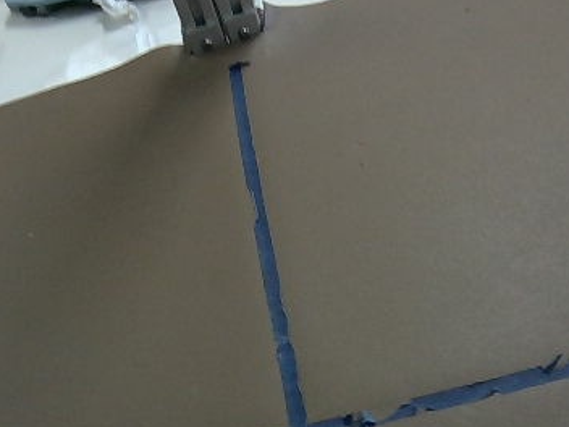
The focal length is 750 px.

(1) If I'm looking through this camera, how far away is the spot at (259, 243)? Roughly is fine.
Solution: ~19 inches.
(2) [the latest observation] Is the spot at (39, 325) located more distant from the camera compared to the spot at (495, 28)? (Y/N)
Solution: N.
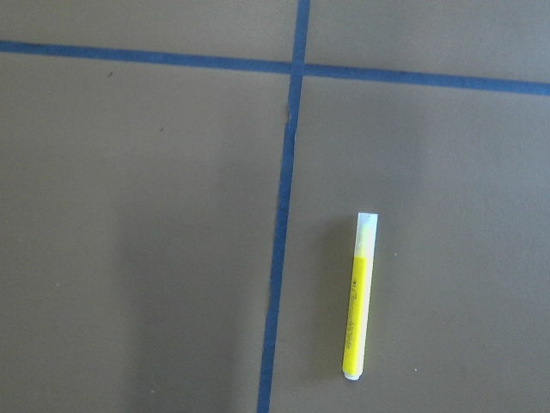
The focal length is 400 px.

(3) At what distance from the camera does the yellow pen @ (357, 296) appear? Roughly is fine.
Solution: ~12 inches.
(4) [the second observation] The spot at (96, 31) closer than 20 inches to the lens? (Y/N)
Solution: Y.
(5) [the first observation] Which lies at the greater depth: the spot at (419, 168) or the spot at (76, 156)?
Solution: The spot at (76, 156).
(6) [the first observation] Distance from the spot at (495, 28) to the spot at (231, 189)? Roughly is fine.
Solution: ~9 inches.
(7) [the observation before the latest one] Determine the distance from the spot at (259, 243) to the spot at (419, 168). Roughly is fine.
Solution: ~5 inches.
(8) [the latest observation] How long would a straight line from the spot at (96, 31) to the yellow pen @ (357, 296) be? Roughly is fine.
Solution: ~12 inches.
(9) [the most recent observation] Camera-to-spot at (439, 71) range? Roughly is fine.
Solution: ~13 inches.
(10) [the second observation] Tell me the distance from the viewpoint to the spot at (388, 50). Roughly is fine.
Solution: ~13 inches.
